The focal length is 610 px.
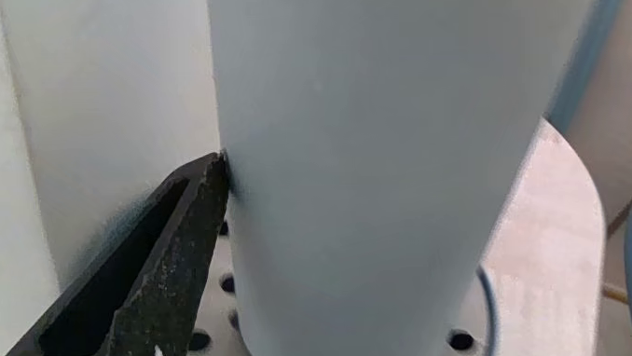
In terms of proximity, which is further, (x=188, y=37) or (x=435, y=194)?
(x=188, y=37)

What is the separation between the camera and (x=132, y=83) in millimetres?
183

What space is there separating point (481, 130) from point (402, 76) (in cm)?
2.0

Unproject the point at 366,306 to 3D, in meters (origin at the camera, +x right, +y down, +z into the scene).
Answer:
(0.012, 0.029, 0.136)

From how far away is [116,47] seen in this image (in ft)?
0.565

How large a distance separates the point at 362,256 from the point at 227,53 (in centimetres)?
4.8

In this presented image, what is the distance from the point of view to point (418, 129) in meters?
0.103

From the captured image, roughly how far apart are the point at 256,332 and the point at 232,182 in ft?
0.152

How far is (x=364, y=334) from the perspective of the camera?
143 millimetres

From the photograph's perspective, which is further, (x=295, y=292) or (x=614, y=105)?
(x=614, y=105)

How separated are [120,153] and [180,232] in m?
0.086

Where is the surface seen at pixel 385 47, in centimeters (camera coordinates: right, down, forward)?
(1.1, -2.0, 9.4)

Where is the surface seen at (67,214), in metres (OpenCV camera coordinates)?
(-0.067, 0.010, 0.176)

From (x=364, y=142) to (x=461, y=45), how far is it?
0.080ft

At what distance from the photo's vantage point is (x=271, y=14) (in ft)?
0.329

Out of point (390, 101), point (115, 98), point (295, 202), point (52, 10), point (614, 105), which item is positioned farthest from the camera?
point (614, 105)

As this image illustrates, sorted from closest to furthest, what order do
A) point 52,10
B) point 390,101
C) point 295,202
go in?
1. point 390,101
2. point 295,202
3. point 52,10

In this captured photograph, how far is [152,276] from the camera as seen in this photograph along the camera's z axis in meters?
0.096

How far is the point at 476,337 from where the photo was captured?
184 millimetres

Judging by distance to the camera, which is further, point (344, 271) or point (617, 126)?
point (617, 126)

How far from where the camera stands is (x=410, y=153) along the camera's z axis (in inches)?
4.20

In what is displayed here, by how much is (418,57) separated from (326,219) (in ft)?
0.134

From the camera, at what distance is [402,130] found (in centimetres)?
10.3
